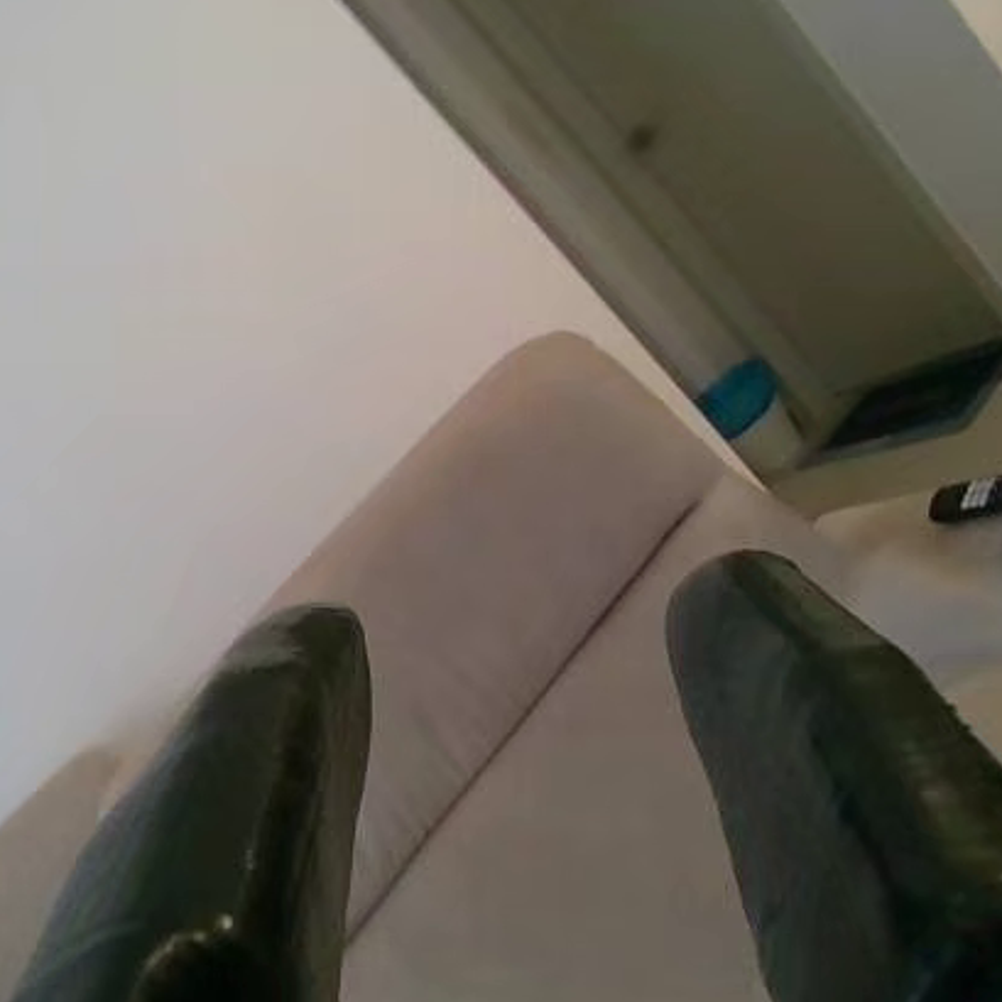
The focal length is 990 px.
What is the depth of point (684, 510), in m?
0.851
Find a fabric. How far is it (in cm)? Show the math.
Location: (552, 478)
Opposite edges: (339, 529), (541, 691)
Apparent size = sqrt((541 - 339)^2 + (691 - 529)^2) = 259 px
True size: about 20.9 cm
Depth = focal length * true size / apparent size = 990 * 20.9 / 259 = 79.9 cm
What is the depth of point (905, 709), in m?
0.068
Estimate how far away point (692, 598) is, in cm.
10.1
